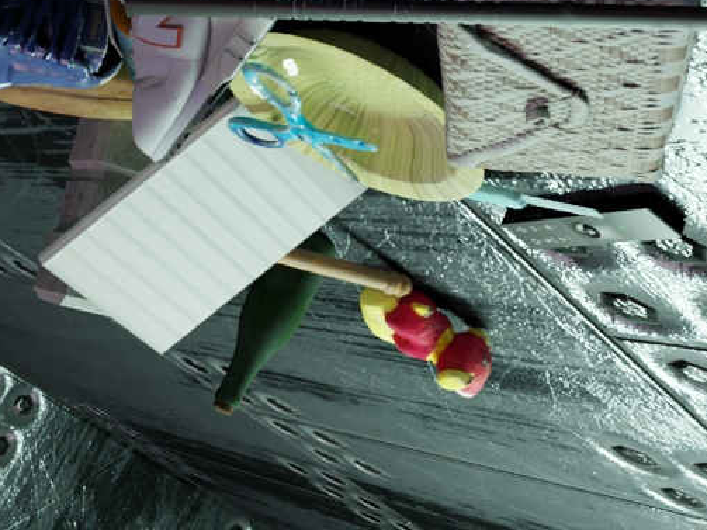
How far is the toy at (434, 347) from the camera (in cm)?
117.1
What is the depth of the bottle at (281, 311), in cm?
113.4
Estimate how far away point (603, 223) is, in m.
0.863
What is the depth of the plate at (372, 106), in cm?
83.1
